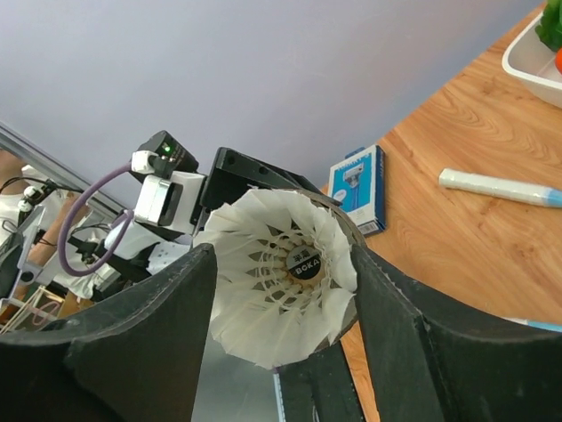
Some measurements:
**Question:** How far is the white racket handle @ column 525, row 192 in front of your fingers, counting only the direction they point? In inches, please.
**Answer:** Approximately 9.4 inches.

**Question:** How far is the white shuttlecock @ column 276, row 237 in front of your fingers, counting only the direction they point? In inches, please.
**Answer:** Approximately 0.7 inches.

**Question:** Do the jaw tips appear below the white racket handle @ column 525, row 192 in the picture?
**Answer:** Yes.

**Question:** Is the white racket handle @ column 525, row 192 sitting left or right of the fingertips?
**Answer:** It's right for the white racket handle @ column 525, row 192.

